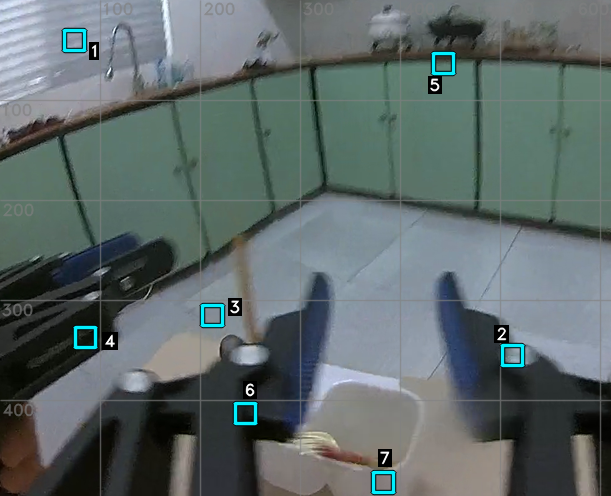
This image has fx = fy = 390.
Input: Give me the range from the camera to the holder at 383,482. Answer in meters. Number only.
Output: 0.217
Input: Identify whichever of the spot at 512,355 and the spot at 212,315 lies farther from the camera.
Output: spot at 212,315
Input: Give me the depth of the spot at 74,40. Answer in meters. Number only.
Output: 1.434
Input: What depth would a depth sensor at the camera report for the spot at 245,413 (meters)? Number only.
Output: 0.076
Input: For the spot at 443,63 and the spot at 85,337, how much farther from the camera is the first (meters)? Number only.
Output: 1.310
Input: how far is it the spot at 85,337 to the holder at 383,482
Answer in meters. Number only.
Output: 0.200
